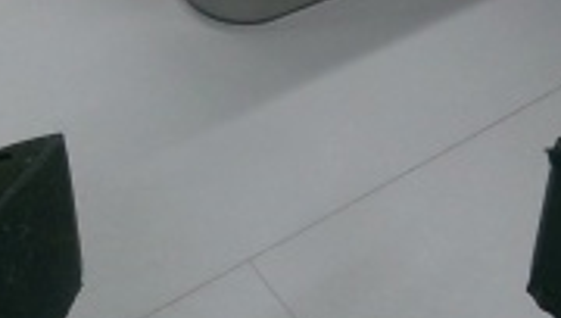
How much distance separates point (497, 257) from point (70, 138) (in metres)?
0.12

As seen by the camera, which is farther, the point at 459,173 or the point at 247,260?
the point at 459,173

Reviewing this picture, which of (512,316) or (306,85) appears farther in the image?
(306,85)

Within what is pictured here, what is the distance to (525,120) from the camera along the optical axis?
0.728 ft

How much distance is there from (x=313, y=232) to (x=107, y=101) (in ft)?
0.24

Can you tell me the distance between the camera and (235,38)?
0.23 metres

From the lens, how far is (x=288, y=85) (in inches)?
8.60

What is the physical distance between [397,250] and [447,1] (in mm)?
112

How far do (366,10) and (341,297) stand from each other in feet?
0.38

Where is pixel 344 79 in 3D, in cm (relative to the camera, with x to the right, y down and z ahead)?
(2.0, -2.5, 22.3)

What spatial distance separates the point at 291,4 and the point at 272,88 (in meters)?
0.04

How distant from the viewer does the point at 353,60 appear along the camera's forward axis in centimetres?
22.9

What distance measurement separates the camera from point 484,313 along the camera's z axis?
174 millimetres

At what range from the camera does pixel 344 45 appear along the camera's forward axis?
0.766ft

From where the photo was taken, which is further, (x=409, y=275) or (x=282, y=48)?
(x=282, y=48)

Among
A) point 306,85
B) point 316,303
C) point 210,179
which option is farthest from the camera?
point 306,85

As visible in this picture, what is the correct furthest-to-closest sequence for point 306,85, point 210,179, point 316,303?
1. point 306,85
2. point 210,179
3. point 316,303

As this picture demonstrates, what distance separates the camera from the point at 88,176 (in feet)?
0.61

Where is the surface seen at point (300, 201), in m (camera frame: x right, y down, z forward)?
(0.006, 0.012, 0.190)

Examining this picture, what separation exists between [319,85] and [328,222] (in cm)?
5.3

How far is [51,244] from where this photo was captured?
0.10 metres

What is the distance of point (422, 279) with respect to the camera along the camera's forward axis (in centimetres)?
17.9

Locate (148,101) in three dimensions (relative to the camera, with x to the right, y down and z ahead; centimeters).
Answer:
(-4.0, -1.7, 20.7)
